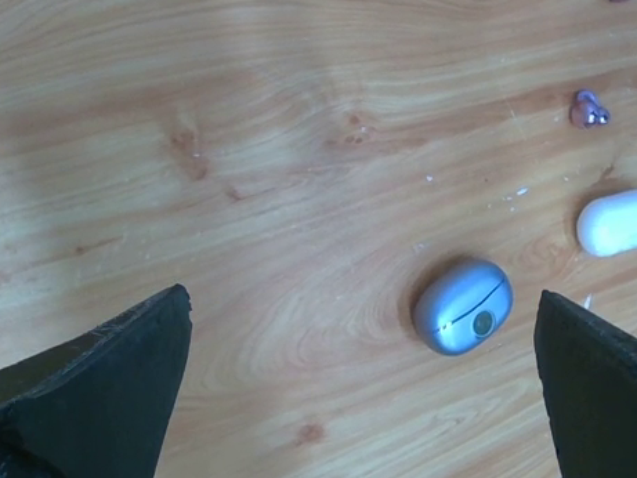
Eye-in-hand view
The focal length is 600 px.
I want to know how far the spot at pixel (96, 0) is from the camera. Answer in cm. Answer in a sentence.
The range from the camera to the spot at pixel (96, 0) is 27.7 centimeters.
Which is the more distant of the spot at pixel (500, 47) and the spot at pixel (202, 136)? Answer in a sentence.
Seen from the camera, of the spot at pixel (500, 47) and the spot at pixel (202, 136) the further one is the spot at pixel (500, 47).
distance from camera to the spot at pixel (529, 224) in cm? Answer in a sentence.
The estimated depth of the spot at pixel (529, 224) from the camera is 38.3 centimeters.
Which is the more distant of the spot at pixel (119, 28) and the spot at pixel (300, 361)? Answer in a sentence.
Comparing the spot at pixel (119, 28) with the spot at pixel (300, 361), the object at greater depth is the spot at pixel (300, 361).
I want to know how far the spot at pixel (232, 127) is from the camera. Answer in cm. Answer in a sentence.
Looking through the camera, the spot at pixel (232, 127) is about 30.6 centimeters away.
